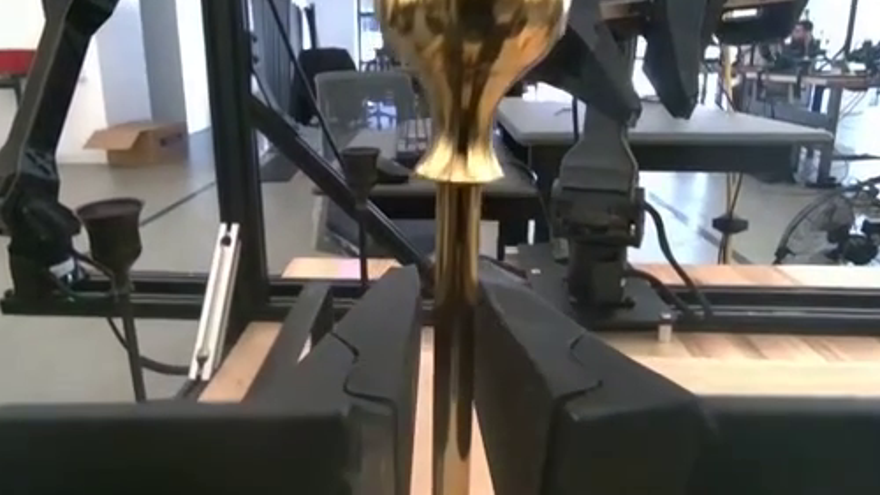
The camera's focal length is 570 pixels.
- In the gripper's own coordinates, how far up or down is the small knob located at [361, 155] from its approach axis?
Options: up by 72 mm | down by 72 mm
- down by 72 mm
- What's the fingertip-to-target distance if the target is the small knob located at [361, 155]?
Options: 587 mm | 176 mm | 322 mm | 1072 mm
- 322 mm
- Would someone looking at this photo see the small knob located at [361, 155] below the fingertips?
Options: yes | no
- no
